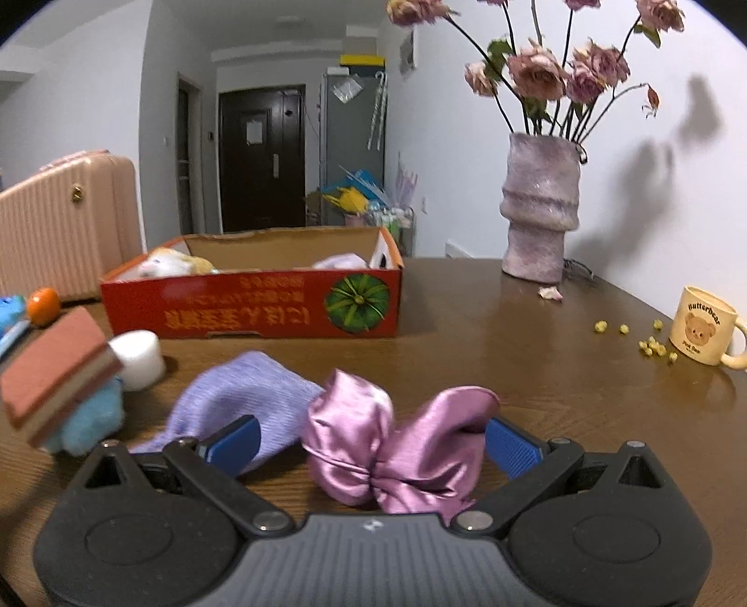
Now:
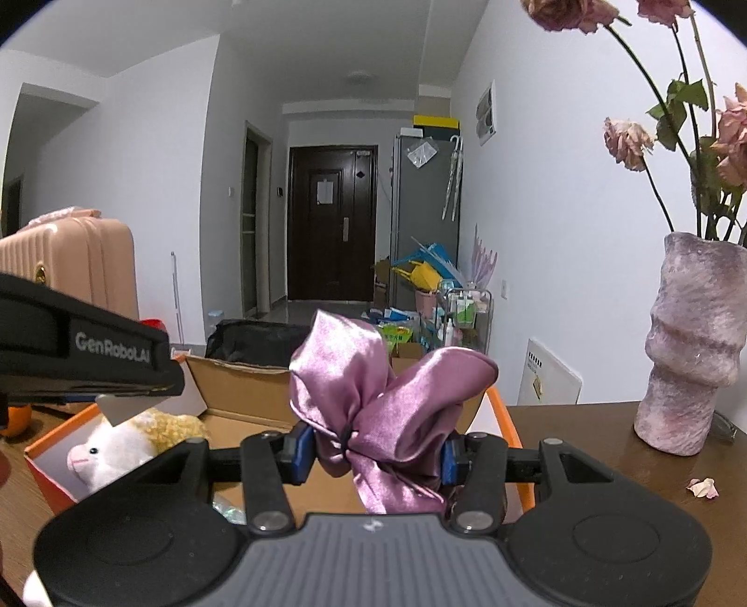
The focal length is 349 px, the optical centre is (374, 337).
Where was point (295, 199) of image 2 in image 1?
[225, 141]
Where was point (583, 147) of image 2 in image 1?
hidden
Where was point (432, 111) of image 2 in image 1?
[359, 50]
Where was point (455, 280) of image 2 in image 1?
[380, 201]
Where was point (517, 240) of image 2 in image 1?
[434, 161]
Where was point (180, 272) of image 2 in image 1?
hidden
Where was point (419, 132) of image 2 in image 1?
[345, 70]
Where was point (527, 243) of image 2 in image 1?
[442, 162]
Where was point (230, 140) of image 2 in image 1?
[163, 92]
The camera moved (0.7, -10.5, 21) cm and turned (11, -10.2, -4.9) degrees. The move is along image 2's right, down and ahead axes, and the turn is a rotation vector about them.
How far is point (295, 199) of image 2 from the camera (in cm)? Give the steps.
In image 1: (225, 141)
Lens distortion: too large to triangulate
Estimated depth ≈ 435.0 cm
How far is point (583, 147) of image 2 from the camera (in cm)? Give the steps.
In image 1: hidden, so can't triangulate
Estimated depth ≈ 80.1 cm
